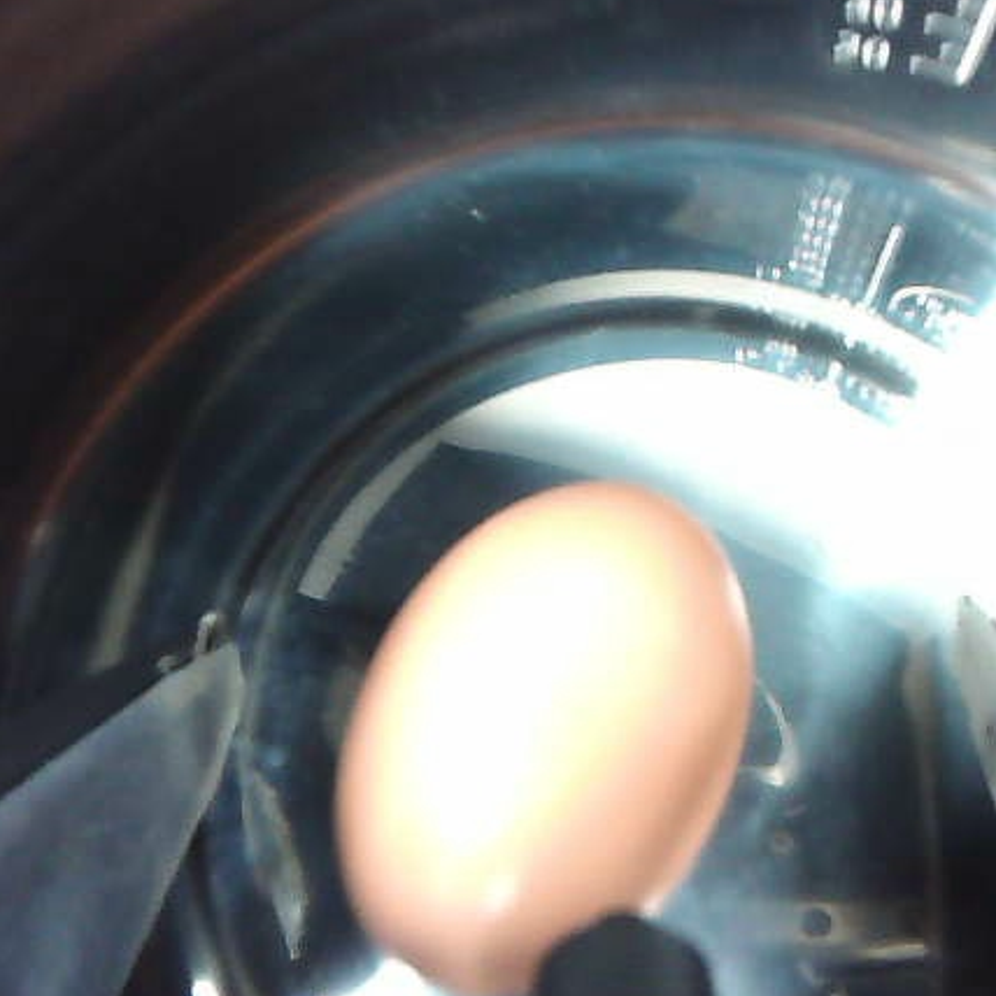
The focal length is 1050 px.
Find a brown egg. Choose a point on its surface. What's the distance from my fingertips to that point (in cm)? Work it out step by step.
Where the fingertips would meet: pixel (606, 645), depth ≈ 13.4 cm
Brown egg: pixel (538, 755), depth ≈ 10.0 cm
Ahead = object depth - fingertip depth = 10.0 - 13.4 = -3.4 cm
Right of the fingertips ≈ -0.6 cm
Down from the fingertips ≈ 0.4 cm
Distance = √(ahead² + right² + down²) = √((-3.4)² + (-0.6)² + 0.4²) = 3.5 cm
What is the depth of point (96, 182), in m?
0.13
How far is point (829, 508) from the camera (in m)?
0.16
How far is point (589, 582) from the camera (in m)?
0.11
